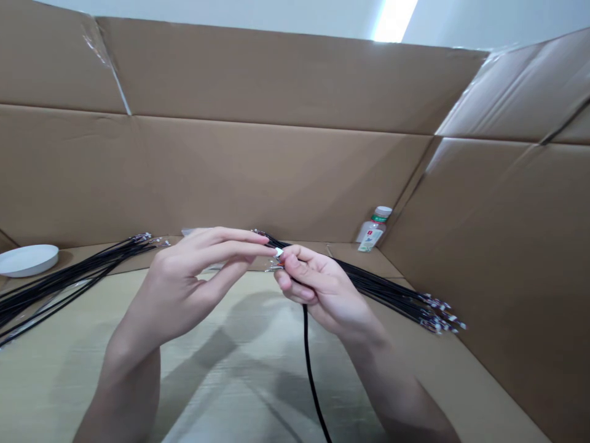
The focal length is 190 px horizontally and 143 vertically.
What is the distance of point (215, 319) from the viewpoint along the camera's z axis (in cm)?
37.2

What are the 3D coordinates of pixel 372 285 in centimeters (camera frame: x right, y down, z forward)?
(19.4, 21.8, 51.9)

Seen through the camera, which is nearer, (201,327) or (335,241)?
(201,327)

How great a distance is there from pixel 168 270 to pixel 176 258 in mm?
11

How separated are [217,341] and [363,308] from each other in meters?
0.320

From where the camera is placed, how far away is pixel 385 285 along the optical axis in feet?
1.697

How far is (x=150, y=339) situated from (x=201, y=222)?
53.3cm

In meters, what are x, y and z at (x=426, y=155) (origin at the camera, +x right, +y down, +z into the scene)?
(0.331, -0.222, 0.549)

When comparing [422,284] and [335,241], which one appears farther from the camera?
[335,241]

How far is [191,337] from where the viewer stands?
33.6 centimetres

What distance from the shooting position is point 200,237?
15.3 cm

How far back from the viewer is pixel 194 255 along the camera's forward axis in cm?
12.8

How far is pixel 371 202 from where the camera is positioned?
2.085 feet

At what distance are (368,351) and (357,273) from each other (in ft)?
1.199

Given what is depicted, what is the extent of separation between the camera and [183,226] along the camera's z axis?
588 millimetres

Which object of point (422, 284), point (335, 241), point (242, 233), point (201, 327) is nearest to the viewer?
point (242, 233)

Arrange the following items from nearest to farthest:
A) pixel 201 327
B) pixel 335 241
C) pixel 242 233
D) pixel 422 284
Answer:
pixel 242 233, pixel 201 327, pixel 422 284, pixel 335 241

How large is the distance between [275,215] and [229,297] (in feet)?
1.110

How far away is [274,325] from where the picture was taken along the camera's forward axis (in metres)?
0.386

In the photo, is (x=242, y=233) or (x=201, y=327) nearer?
(x=242, y=233)

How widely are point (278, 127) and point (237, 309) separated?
21.88 inches

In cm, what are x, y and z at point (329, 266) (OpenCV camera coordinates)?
(3.6, 6.4, 21.3)

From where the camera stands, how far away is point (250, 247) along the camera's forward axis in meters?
0.150
